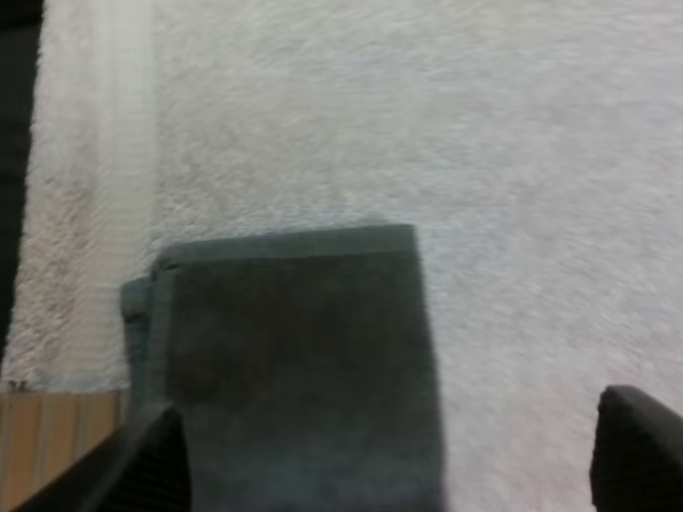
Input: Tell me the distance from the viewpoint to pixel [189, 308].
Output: around 34.3 centimeters
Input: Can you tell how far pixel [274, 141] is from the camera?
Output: around 37.4 centimeters
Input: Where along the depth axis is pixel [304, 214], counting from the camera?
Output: around 36.6 centimeters
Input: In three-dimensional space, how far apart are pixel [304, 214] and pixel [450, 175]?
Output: around 7.9 centimeters
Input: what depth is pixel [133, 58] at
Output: around 38.9 centimeters
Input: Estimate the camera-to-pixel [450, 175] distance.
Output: around 36.3 centimeters
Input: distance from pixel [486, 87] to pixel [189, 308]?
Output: around 19.1 centimeters
